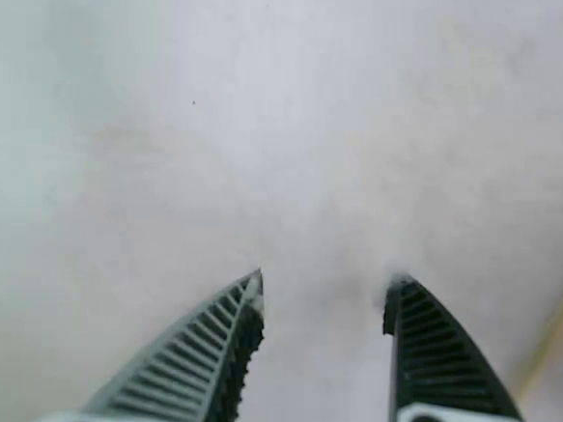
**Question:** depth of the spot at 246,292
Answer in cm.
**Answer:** 13 cm from the camera.

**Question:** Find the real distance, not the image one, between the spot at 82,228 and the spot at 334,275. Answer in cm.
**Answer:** 8 cm

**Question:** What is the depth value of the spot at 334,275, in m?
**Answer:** It's roughly 0.14 m from the lens.

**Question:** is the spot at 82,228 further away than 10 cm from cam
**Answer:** yes

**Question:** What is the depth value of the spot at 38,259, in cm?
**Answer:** The spot at 38,259 sits about 15 cm away.

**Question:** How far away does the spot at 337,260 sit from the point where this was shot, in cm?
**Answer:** Close to 13 cm.

